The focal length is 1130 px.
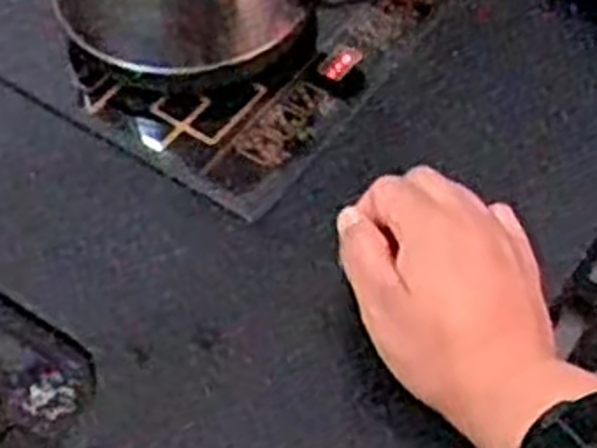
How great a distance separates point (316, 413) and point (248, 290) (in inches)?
2.92

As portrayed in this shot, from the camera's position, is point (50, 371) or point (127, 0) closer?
point (50, 371)

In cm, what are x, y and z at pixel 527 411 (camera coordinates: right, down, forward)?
(8.7, 7.2, 42.4)

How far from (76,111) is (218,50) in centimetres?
8.1

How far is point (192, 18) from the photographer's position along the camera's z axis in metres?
0.600

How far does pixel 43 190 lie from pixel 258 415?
0.565ft

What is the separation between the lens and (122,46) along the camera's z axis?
0.597m

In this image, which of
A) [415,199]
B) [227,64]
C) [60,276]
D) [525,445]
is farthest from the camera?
[227,64]

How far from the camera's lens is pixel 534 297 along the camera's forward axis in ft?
1.607

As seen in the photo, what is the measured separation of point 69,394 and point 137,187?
11.5 centimetres

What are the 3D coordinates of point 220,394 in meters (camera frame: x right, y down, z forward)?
(-0.034, 0.076, 0.516)

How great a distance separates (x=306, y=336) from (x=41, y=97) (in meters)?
0.210

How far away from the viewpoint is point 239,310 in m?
0.538

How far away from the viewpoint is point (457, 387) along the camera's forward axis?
0.451 m

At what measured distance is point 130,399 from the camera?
51.8 centimetres

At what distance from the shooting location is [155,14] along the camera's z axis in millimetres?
591

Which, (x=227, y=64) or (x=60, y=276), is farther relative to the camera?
(x=227, y=64)

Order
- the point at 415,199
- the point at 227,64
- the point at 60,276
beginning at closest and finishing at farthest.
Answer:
the point at 415,199, the point at 60,276, the point at 227,64

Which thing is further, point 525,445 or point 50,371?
point 50,371

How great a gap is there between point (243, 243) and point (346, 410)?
0.107 metres

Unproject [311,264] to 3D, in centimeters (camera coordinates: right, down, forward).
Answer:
(0.7, 2.0, 55.4)

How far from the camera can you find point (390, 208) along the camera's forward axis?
19.80 inches

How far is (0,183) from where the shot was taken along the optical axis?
59.5 cm
